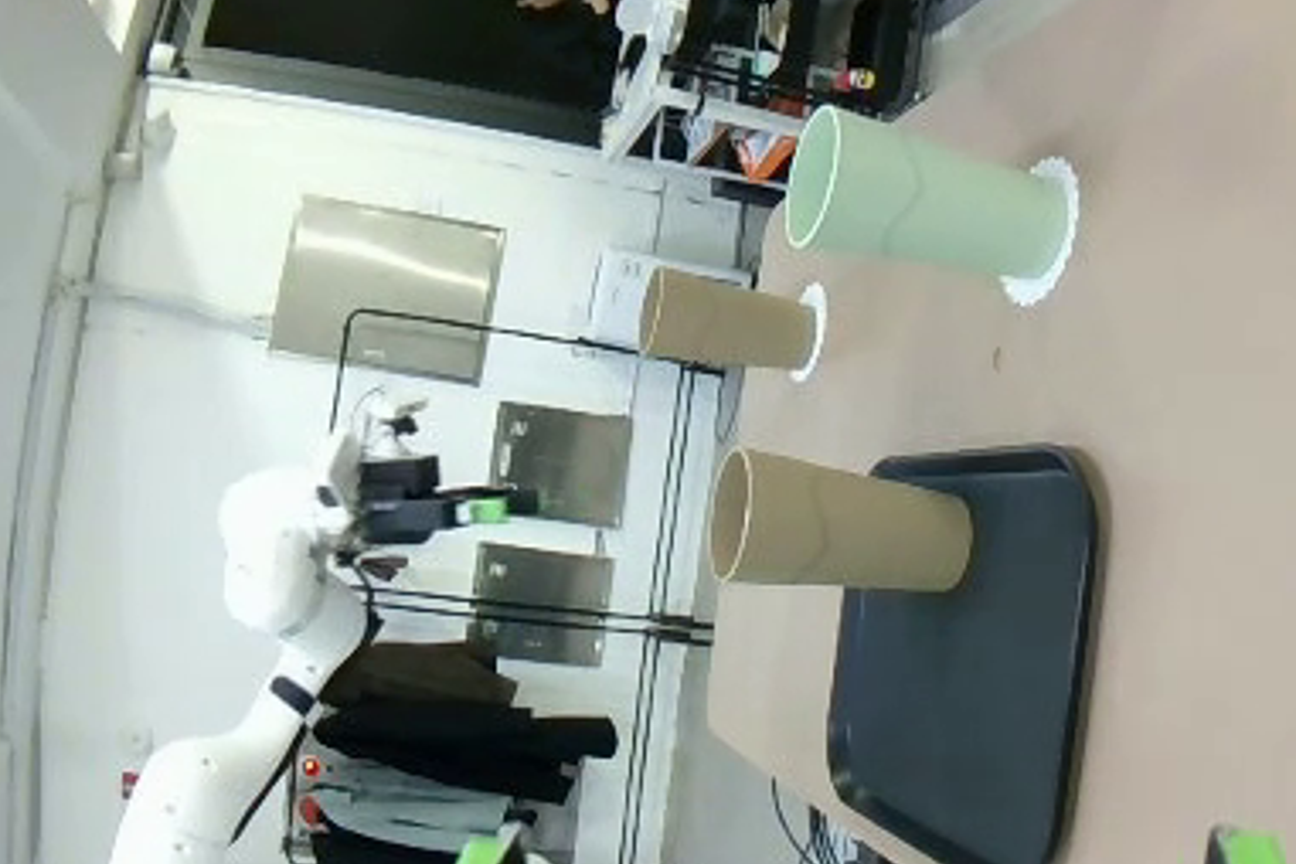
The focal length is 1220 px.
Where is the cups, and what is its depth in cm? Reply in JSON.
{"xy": [916, 209], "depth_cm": 68.8}
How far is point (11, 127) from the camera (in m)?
3.075
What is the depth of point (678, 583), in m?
4.748
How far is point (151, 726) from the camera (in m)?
4.137
